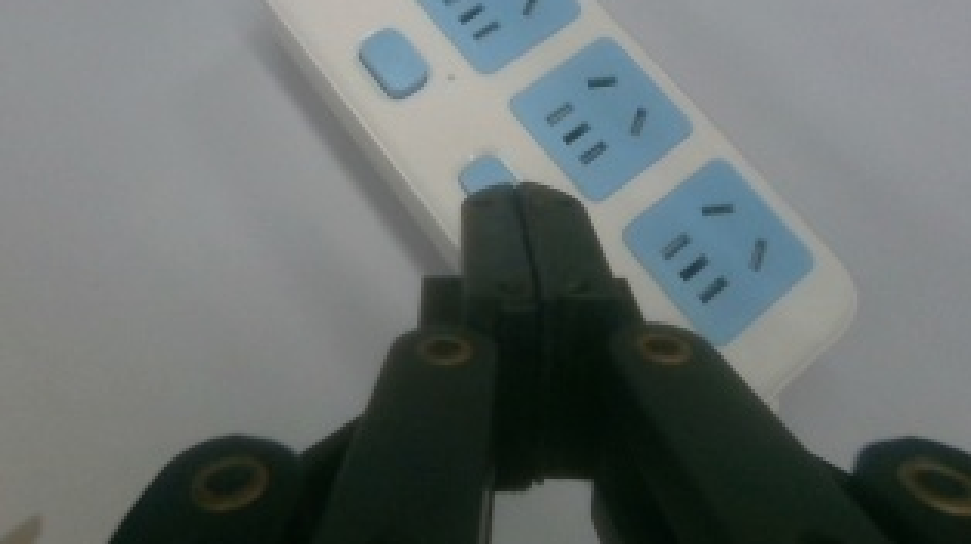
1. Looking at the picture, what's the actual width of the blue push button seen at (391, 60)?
roughly 1.3 centimetres
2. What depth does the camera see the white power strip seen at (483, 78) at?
roughly 17.0 centimetres
